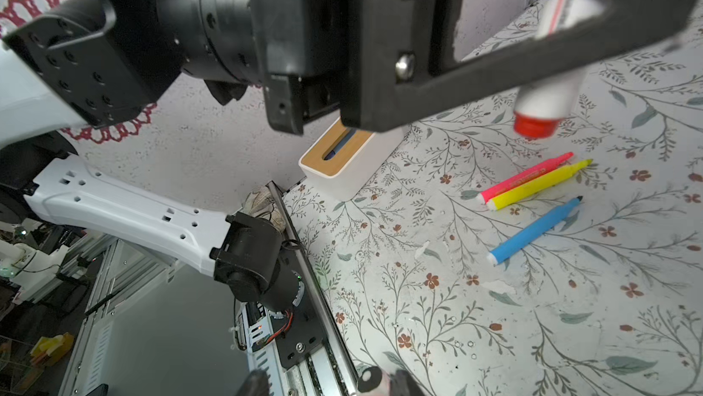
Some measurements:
[request] Based on the image, should the gripper go right or left to line up with the cap located at (x=532, y=127)?
[reply] Right
[request] Answer farther or closer: relative to the camera, which way must the blue pen located at (x=526, y=235) move to reach the cap located at (x=532, y=127)?
[reply] Closer
[request] is the cap located at (x=532, y=127) farther from the camera than the yellow pen located at (x=566, y=171) or closer? one word please
[reply] Closer
